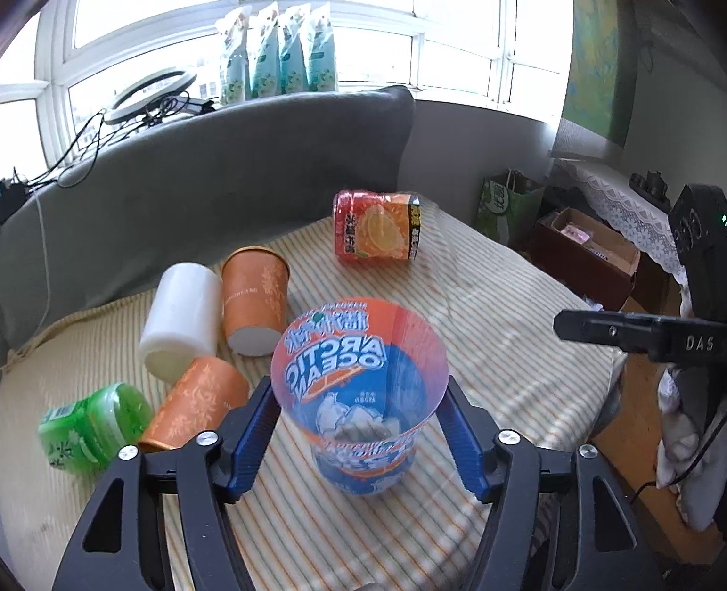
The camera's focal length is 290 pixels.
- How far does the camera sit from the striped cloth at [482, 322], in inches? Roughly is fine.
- 11 inches
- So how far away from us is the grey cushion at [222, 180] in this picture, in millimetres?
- 353 millimetres
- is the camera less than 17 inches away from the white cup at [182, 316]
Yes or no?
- yes
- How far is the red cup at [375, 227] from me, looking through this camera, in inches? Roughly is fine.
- 12 inches
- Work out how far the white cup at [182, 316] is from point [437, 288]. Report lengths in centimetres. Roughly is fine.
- 26 centimetres
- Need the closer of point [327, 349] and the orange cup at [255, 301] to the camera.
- point [327, 349]
